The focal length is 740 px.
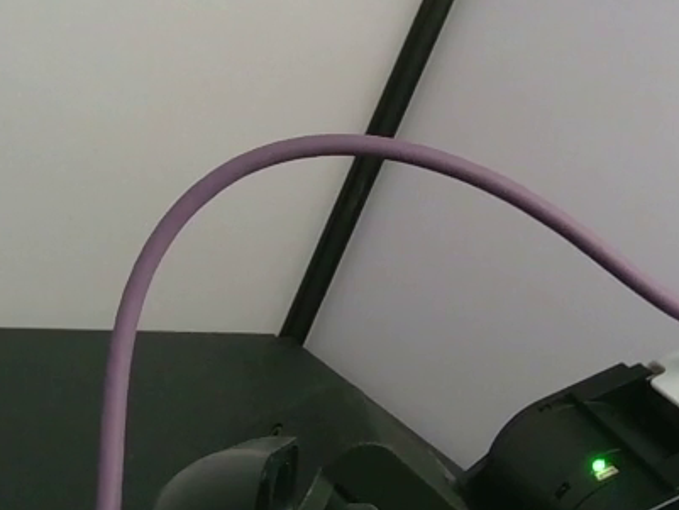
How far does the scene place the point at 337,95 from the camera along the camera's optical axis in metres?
0.915

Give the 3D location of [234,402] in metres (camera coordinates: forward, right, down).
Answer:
(0.771, -0.110, 0.154)

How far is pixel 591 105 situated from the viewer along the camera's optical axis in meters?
0.825

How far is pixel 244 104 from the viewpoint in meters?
0.824

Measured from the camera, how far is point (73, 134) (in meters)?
0.700

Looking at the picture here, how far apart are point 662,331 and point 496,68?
14.62 inches

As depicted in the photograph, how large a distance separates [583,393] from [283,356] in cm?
72.4

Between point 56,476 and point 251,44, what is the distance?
477 millimetres

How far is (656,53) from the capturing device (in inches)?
30.90

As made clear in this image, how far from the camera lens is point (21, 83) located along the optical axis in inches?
25.40

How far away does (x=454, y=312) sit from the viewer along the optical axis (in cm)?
90.3

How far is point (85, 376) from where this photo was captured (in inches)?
27.45

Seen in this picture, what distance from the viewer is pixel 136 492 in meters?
0.562

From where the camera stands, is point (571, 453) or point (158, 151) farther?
point (158, 151)

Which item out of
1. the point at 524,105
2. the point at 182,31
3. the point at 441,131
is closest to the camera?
the point at 182,31

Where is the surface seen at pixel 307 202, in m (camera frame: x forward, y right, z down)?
(0.964, -0.041, -0.068)

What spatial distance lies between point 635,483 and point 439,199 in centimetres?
74.0

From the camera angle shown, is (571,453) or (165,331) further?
(165,331)

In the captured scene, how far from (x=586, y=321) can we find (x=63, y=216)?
21.96 inches

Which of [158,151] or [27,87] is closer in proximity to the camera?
[27,87]

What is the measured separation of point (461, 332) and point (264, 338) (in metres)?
0.266

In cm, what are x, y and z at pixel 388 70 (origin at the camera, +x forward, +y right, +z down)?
(96.2, 6.4, -23.9)

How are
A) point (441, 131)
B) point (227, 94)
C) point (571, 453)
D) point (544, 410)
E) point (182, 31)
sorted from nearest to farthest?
point (571, 453) → point (544, 410) → point (182, 31) → point (227, 94) → point (441, 131)
